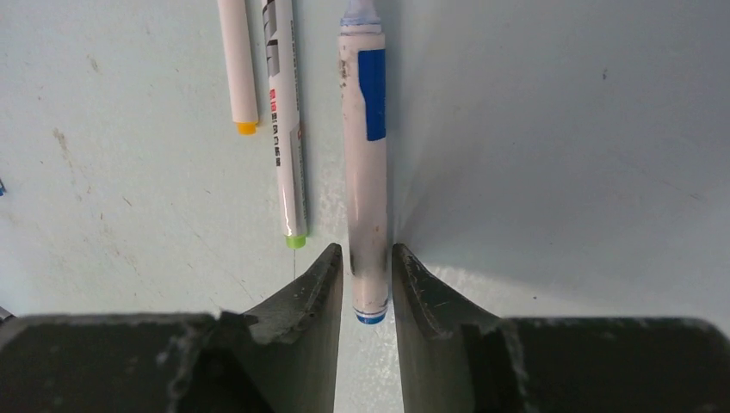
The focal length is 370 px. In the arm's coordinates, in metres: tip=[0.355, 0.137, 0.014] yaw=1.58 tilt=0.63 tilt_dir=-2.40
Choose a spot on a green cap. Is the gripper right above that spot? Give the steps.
Green cap: at (295, 240)
Going straight down, the gripper lands at: (366, 251)
Offset right in the picture ≈ -0.032 m
Offset up in the picture ≈ -0.001 m
Picture right, in the arm's axes = (cos(yaw), sin(yaw)) = (cos(1.58), sin(1.58)) = (-0.009, 1.000)
Picture up, in the arm's axes = (-sin(yaw), cos(yaw)) = (-1.000, -0.009)
Move = offset right × picture right + offset up × picture up = -0.032 × (-0.009, 1.000) + (-0.001) × (-1.000, -0.009) = (0.001, -0.032) m
New position = tip + move = (0.355, 0.137) + (0.001, -0.032) = (0.356, 0.105) m
Distance to move = √(0.001² + (-0.032)²) = 0.032 m
Lined up (within 0.02 m)? 0.032 ≥ 0.02, so no
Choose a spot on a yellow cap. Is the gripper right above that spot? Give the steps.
Yellow cap: at (247, 128)
Going straight down, the gripper lands at: (366, 251)
Offset right in the picture ≈ -0.051 m
Offset up in the picture ≈ 0.046 m
Picture right, in the arm's axes = (cos(yaw), sin(yaw)) = (cos(1.58), sin(1.58)) = (-0.009, 1.000)
Picture up, in the arm's axes = (-sin(yaw), cos(yaw)) = (-1.000, -0.009)
Move = offset right × picture right + offset up × picture up = -0.051 × (-0.009, 1.000) + 0.046 × (-1.000, -0.009) = (-0.046, -0.051) m
New position = tip + move = (0.355, 0.137) + (-0.046, -0.051) = (0.309, 0.086) m
Distance to move = √((-0.046)² + (-0.051)²) = 0.069 m
Lined up (within 0.02 m)? 0.069 ≥ 0.02, so no
